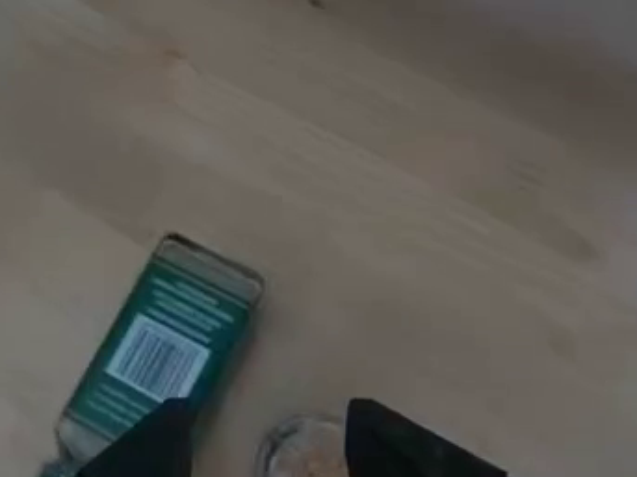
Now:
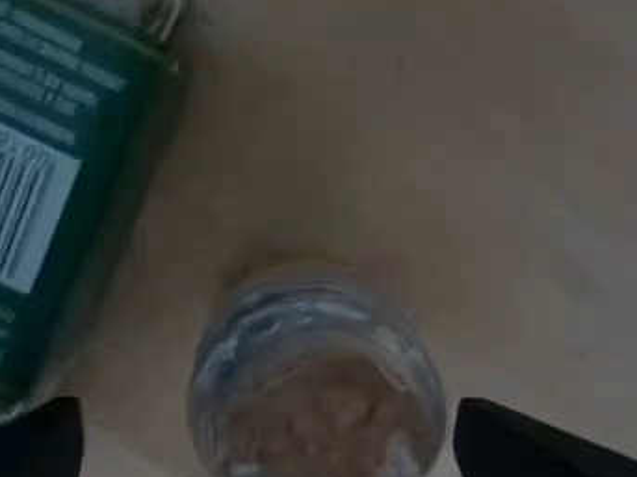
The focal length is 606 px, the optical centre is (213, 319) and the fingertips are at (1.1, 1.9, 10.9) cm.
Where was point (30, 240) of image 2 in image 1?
[183, 384]
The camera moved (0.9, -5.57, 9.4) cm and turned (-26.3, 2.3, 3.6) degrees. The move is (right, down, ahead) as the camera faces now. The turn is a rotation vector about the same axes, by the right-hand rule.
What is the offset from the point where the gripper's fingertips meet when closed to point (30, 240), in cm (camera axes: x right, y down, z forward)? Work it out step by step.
In image 1: (183, 384)
Lens distortion: small
Without the rotation = (183, 384) rotated by (26.3, -2.3, -3.6) degrees = (151, 99)
Parallax in y = 99 - 240 = -141 px
Pixels from centre = 99 - 319 = -220 px
Depth = (focal length * move down - pixels from centre * move ahead) / parallax = (606 * (-5.57) - (-220) * 9.4) / (-141) = (-3375.42 - (-2068)) / (-141) = -1307.42 / (-141) = 9.3 cm
Right of the camera = (x - centre x) * depth / focal length = (30 - 213) * 9.3 / 606 = -2.8 cm
Down from the camera = (y - centre y) * depth / focal length = (240 - 319) * 9.3 / 606 = -1.2 cm
From the fingertips = (right, down, depth) - fingertips = (-2.8, -1.2, 9.3) - (1.1, 1.9, 10.9) = (-3.9, -3.1, -1.6) cm
Is that point where the fingertips would close? no
